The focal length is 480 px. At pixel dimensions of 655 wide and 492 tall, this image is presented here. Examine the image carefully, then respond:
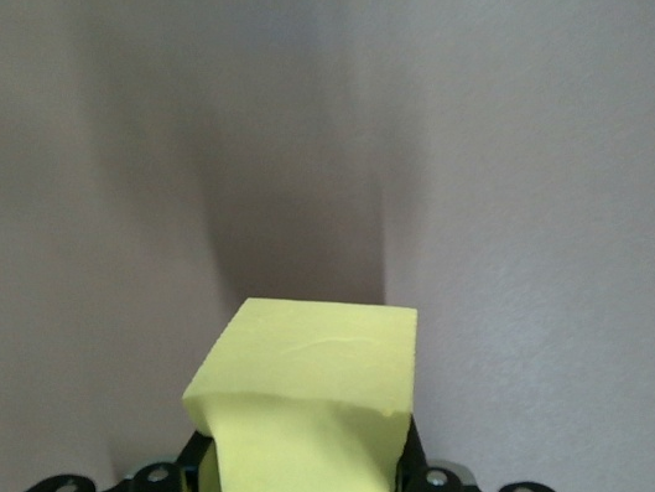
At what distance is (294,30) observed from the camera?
0.668ft

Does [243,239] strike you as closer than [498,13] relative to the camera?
No

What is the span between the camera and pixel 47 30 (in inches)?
8.70

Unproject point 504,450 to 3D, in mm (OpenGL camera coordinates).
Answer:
(87, -100, -228)

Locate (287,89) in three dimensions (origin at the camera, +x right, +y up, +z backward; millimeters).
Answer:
(-17, 67, -209)

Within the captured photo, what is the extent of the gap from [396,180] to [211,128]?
0.282ft

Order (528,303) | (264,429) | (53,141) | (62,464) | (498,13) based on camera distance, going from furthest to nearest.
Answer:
(62,464) > (53,141) > (528,303) > (498,13) > (264,429)

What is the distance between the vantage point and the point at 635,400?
0.212 m

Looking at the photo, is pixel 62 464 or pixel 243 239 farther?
pixel 62 464

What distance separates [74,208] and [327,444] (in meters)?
0.182

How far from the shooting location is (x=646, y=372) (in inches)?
8.22

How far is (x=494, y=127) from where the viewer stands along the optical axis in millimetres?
198

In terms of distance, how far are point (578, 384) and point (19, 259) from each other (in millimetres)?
282

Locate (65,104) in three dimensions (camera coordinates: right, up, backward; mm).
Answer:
(-121, 65, -227)

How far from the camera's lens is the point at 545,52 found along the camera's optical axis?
0.622 feet

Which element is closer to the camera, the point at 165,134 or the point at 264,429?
the point at 264,429

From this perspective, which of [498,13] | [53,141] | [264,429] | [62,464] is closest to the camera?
[264,429]

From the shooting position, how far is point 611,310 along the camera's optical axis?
206 mm

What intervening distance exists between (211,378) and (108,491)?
3.6 centimetres

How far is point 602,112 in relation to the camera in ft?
0.625

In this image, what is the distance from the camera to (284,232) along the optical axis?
0.730ft

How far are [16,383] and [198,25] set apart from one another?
0.214 metres

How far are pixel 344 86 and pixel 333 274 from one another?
0.271 ft
